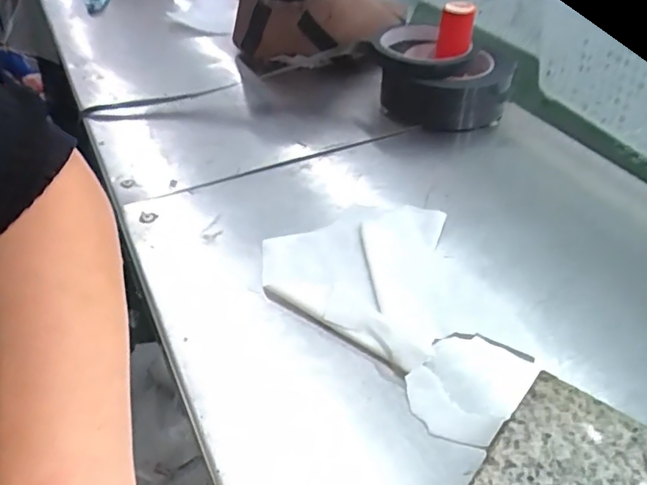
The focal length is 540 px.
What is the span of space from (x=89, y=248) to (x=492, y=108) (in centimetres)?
39.5

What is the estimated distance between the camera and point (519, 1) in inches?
29.87

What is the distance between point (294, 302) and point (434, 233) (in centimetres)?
12.5

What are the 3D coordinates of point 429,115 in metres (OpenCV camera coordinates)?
(0.101, -0.122, 0.515)

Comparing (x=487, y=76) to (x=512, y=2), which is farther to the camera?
(x=512, y=2)

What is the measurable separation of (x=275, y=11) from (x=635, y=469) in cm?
52.1

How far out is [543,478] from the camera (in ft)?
0.793

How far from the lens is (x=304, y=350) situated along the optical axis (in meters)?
0.324

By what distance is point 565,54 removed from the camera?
62.4 cm

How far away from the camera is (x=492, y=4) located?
31.60 inches

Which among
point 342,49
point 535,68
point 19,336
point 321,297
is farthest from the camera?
point 535,68

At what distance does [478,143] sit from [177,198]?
285 millimetres

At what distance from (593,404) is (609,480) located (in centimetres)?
3.8

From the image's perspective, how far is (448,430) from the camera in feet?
0.917

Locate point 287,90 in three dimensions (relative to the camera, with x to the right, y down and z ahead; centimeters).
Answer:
(-3.7, -15.6, 55.5)

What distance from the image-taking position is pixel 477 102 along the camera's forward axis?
0.506 m

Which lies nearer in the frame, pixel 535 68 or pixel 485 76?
pixel 485 76

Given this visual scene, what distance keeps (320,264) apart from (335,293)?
1.18 inches

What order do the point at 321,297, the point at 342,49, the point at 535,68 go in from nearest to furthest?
the point at 321,297 < the point at 342,49 < the point at 535,68

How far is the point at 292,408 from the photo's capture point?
30.0 centimetres

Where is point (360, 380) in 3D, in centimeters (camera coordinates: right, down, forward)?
(2.1, 7.8, 30.7)

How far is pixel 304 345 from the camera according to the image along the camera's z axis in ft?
1.070

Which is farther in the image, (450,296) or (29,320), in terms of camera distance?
(450,296)
